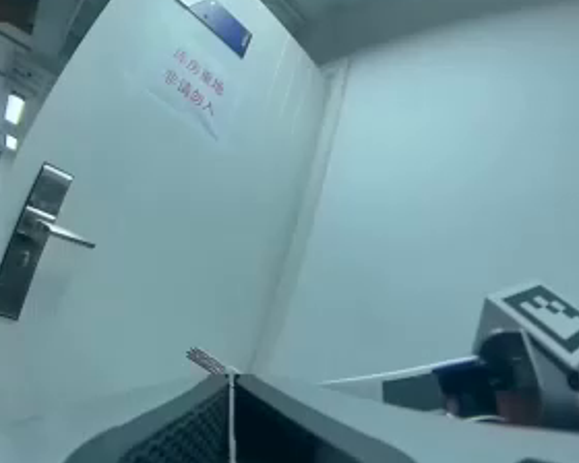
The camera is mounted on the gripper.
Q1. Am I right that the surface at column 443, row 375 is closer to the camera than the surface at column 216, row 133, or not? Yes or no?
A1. yes

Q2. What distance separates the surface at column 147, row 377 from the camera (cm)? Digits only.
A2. 75.4

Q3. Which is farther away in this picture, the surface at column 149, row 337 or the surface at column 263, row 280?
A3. surface at column 263, row 280

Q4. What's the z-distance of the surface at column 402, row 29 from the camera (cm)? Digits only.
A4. 121.7

